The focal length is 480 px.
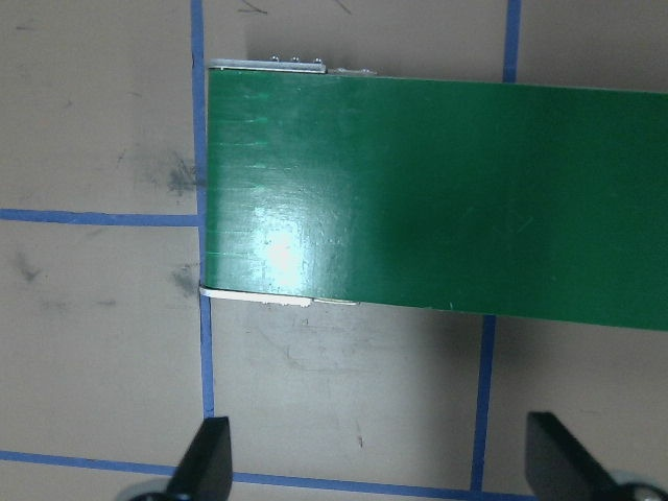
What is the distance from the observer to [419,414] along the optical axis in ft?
1.367

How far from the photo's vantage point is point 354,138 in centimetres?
31.7

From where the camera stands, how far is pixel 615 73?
35.6 centimetres

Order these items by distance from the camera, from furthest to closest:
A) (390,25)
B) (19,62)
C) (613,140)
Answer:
(19,62) > (390,25) > (613,140)

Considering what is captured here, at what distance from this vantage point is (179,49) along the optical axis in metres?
0.385

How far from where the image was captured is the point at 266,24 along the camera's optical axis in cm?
37.5

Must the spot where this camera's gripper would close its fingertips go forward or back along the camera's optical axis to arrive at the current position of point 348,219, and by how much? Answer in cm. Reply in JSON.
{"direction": "forward", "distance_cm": 16.5}

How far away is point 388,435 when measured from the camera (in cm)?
42.3

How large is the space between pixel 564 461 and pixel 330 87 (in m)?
0.255

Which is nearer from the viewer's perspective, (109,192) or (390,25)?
(390,25)

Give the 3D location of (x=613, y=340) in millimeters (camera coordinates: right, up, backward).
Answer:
(222, -74, -390)

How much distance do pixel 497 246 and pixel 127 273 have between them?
1.009ft

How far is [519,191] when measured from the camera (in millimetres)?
313

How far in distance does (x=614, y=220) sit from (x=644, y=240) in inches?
0.93

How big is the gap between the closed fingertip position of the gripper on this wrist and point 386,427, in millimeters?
280

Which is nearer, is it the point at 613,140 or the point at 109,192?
the point at 613,140

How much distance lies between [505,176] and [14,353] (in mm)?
453

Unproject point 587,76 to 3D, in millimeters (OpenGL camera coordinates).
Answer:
(185, 129, -359)

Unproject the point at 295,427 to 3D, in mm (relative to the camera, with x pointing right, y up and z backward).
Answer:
(-38, -158, -430)

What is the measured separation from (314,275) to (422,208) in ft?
0.281

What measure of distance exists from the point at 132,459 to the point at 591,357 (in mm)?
419

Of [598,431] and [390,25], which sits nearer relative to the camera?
[390,25]

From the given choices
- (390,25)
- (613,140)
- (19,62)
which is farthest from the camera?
(19,62)

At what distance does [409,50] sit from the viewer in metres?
0.368

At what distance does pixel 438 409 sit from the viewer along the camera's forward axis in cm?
41.4

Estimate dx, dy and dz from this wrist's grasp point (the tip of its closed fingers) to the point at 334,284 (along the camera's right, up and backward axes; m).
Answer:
(-0.015, 0.035, -0.171)

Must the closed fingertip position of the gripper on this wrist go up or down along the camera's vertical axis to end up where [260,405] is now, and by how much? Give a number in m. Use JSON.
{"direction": "down", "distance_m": 0.080}
